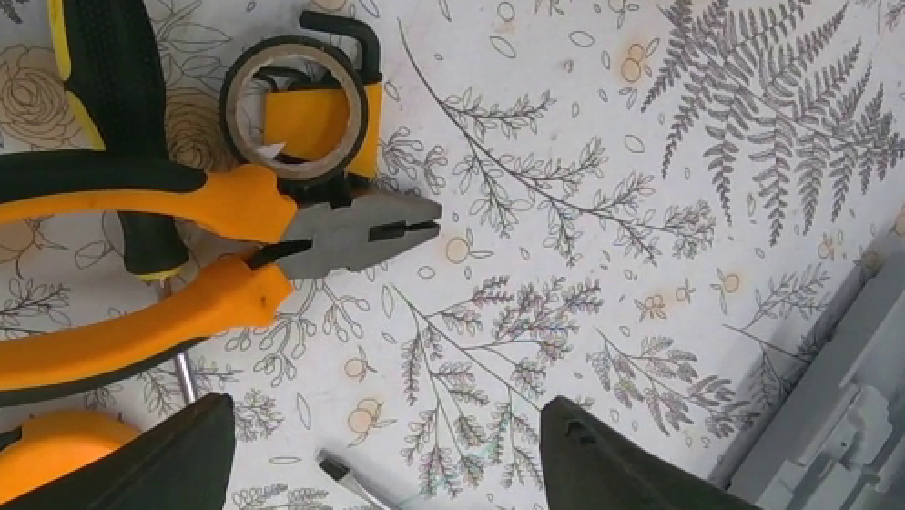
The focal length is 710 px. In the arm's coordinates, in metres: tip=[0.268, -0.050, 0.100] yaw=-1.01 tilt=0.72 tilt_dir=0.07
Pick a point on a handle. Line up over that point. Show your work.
Handle: at (233, 294)
Going straight down, the gripper lands at: (280, 311)
Error right in the image ≈ -0.019 m
Error up in the image ≈ 0.013 m
Image right, in the arm's axes = (cos(yaw), sin(yaw)) = (cos(-1.01), sin(-1.01)) = (0.532, -0.847)
Image up, in the arm's axes = (-sin(yaw), cos(yaw)) = (0.847, 0.532)
Move = error right * image right + error up * image up = -0.019 * (0.532, -0.847) + 0.013 * (0.847, 0.532) = (0.001, 0.023) m
New position = tip + move = (0.268, -0.050) + (0.001, 0.023) = (0.269, -0.027) m
Length of the move = sqrt(0.001^2 + 0.023^2) = 0.023 m
Lined up already (within 0.02 m)? 0.023 >= 0.02, so no
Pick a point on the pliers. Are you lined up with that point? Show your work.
Pliers: at (354, 230)
Going straight down, the gripper lands at: (280, 311)
Error right in the image ≈ 0.020 m
Error up in the image ≈ 0.028 m
Image right, in the arm's axes = (cos(yaw), sin(yaw)) = (cos(-1.01), sin(-1.01)) = (0.532, -0.847)
Image up, in the arm's axes = (-sin(yaw), cos(yaw)) = (0.847, 0.532)
Move = error right * image right + error up * image up = 0.020 * (0.532, -0.847) + 0.028 * (0.847, 0.532) = (0.034, -0.002) m
New position = tip + move = (0.268, -0.050) + (0.034, -0.002) = (0.302, -0.052) m
Length of the move = sqrt(0.034^2 + (-0.002)^2) = 0.034 m
Lined up (within 0.02 m)? 0.034 >= 0.02, so no
